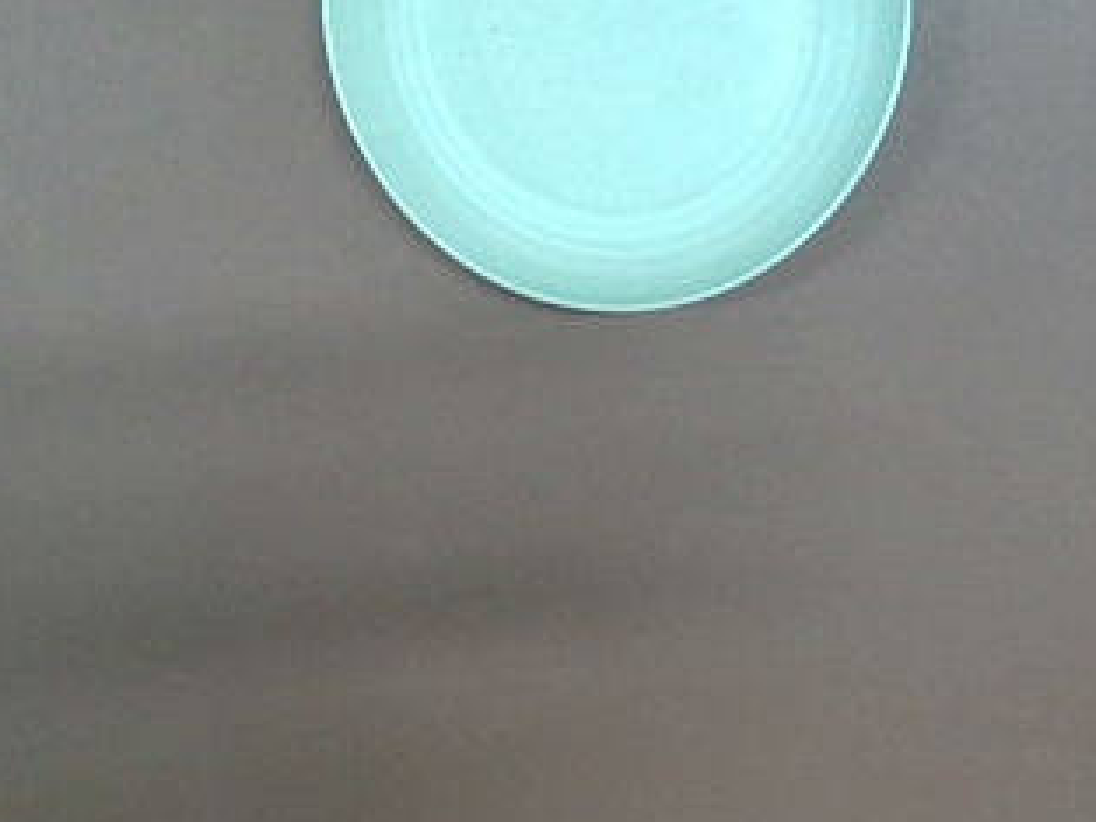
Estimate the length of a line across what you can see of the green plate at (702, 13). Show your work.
True span ~ 22.3 cm
Edge pixels: (323, 13), (908, 13)
Span in the image = 908 - 323 = 585 px
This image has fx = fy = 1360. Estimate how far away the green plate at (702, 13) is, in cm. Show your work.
Depth = focal length * true span / span in the image = 1360 * 22.3 / 585 = 51.8 cm
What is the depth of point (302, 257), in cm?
56.6
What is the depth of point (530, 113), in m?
0.540
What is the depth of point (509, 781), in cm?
64.6
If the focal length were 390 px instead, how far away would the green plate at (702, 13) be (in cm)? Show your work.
Depth = focal length * true span / span in the image = 390 * 22.3 / 585 = 14.9 cm
